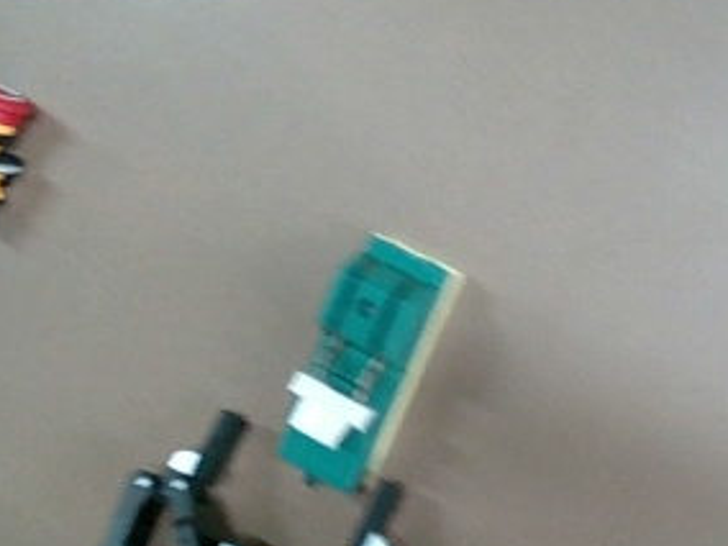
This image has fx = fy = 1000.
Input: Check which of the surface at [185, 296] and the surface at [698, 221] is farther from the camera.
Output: surface at [185, 296]
